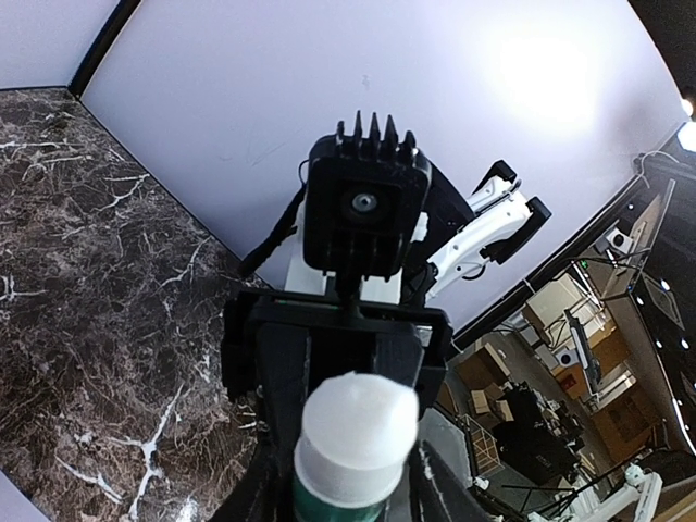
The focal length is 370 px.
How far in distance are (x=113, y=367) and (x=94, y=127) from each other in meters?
0.50

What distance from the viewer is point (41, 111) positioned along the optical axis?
48.2 cm

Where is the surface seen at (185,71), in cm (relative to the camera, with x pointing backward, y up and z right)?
(-63.1, 37.9, -30.4)

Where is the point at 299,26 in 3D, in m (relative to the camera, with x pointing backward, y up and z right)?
(-0.580, 0.426, -0.071)

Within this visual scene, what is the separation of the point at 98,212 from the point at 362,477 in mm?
554

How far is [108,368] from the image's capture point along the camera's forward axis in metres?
0.34

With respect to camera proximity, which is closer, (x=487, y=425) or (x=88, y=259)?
(x=88, y=259)

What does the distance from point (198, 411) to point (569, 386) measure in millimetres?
5234

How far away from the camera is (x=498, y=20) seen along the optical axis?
0.53 metres

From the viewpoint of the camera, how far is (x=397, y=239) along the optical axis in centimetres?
12.6

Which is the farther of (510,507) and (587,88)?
(510,507)

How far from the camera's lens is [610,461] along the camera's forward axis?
3551mm

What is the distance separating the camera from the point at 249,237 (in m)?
0.75

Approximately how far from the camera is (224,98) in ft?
2.12

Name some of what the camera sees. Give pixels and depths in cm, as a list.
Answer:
- glue stick (353, 430): 6.2 cm

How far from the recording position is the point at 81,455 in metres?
0.25

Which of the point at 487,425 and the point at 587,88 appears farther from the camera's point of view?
the point at 487,425

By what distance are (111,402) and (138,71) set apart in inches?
26.03
